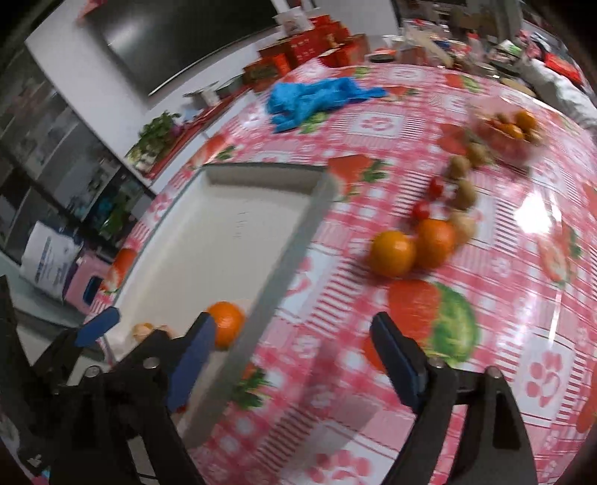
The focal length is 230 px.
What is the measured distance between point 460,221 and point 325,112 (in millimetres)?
292

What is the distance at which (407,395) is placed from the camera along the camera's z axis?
0.07 m

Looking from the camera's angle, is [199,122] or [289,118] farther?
[199,122]

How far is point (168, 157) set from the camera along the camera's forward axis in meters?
1.27

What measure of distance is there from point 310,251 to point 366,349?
0.10 meters

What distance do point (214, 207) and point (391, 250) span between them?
0.763ft

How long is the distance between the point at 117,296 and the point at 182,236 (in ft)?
0.42

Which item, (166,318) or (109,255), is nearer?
(166,318)

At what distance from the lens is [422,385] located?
62 millimetres

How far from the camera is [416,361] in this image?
2.79 inches

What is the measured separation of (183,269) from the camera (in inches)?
10.07

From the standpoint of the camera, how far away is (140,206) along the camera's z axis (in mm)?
1260

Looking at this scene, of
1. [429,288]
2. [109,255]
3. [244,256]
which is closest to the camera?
[429,288]

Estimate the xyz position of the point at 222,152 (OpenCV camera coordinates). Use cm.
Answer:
(-12.1, -17.8, 35.5)

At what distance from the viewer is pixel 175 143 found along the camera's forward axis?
4.488 feet

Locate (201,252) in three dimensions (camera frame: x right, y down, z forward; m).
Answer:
(-0.108, -0.003, 0.257)

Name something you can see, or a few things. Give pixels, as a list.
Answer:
- clear bowl [511, 131]

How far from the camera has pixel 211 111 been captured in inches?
53.61
